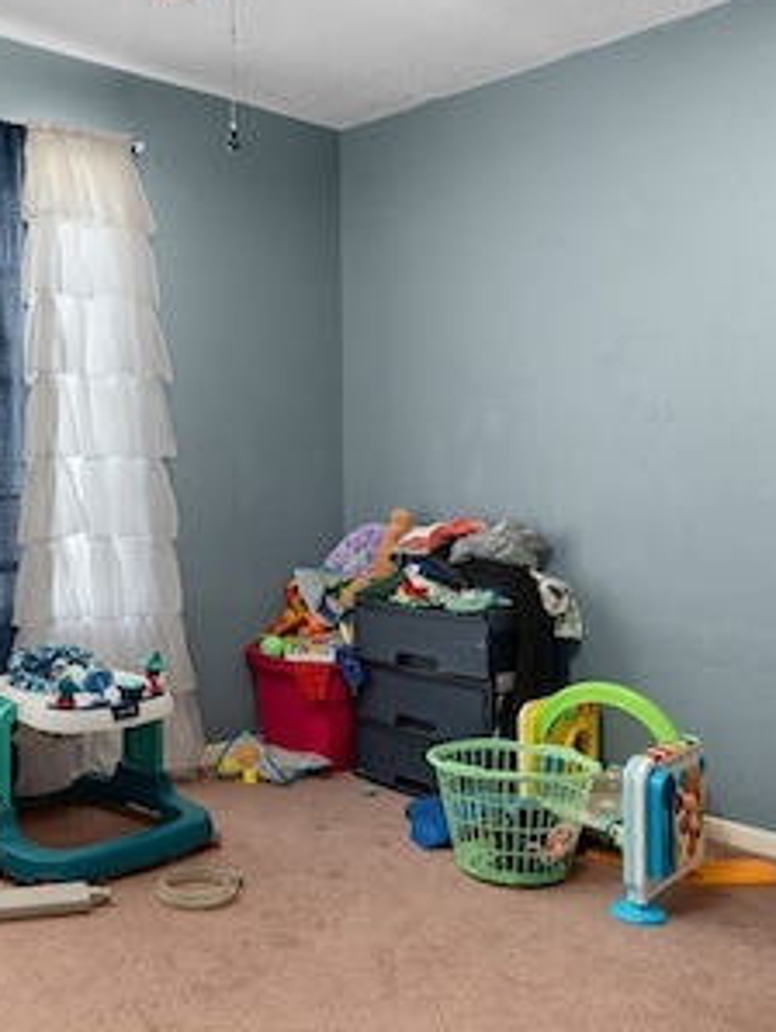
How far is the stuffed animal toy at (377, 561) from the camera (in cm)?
418.4
